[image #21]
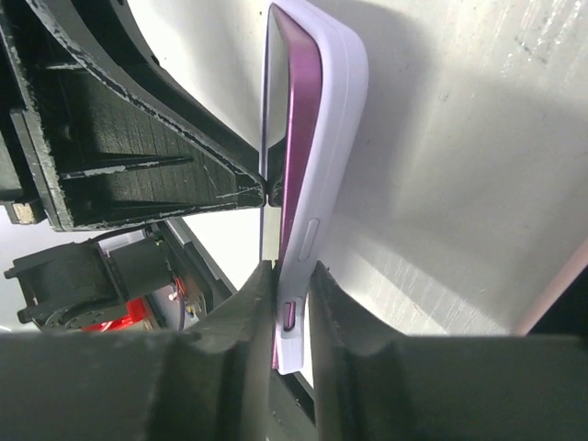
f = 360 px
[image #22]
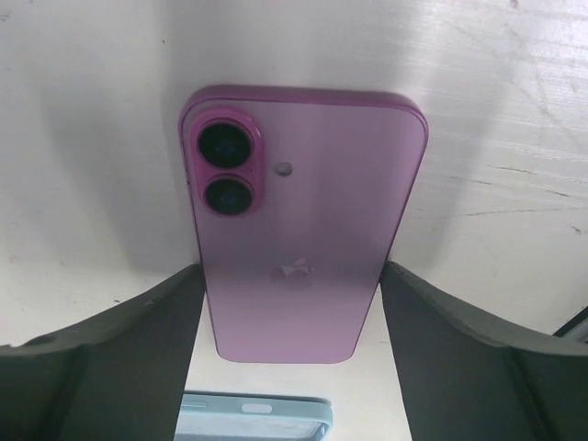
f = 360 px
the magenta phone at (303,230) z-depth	0.13 meters
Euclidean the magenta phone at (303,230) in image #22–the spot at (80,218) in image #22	0.08 meters
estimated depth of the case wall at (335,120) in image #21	0.09 meters
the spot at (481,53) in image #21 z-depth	0.09 meters
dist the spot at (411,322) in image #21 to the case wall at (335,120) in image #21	0.09 meters
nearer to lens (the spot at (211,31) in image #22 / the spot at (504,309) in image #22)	The spot at (211,31) in image #22
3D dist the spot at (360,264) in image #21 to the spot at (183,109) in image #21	0.10 meters
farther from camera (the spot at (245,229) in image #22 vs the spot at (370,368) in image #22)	The spot at (370,368) in image #22
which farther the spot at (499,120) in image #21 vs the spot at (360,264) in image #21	The spot at (360,264) in image #21
